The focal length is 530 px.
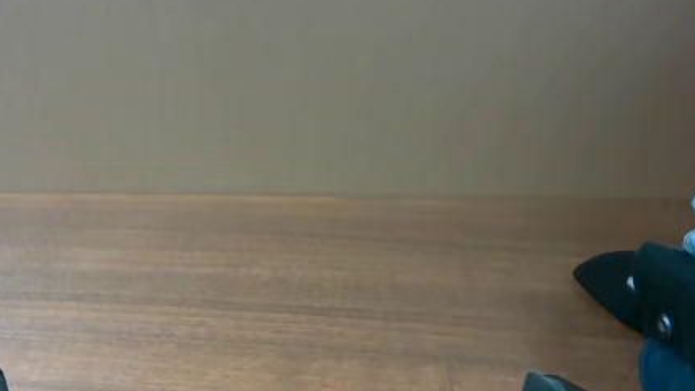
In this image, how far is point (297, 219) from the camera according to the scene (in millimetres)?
573

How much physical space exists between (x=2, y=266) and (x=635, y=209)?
25.75 inches

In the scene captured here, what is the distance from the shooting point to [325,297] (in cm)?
44.6

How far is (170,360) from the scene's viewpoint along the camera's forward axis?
36.7cm

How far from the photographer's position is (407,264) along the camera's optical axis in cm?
49.6

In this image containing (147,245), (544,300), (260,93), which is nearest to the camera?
(544,300)

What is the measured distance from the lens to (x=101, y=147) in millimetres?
602

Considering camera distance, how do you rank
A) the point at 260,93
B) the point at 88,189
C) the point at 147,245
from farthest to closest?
the point at 88,189
the point at 260,93
the point at 147,245

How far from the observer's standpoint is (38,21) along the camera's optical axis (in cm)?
53.9

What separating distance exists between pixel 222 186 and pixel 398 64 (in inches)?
9.65

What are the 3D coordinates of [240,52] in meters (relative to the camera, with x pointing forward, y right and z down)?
(0.555, -0.114, -0.152)

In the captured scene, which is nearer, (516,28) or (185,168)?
(516,28)

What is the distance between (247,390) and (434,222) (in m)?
0.295

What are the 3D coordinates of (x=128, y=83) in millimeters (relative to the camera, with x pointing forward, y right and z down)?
(569, -246, -126)

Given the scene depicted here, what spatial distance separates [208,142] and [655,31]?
465 mm

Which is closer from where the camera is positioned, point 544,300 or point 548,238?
point 544,300

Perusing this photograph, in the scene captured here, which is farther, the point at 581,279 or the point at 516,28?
the point at 516,28

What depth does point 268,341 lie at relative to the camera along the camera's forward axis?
39.3 centimetres

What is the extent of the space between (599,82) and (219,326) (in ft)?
1.456

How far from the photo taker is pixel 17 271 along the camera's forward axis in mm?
467

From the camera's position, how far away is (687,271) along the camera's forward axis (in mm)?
329

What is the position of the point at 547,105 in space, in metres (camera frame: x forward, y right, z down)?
(0.579, 0.203, -0.093)

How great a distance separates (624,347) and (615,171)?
0.264m
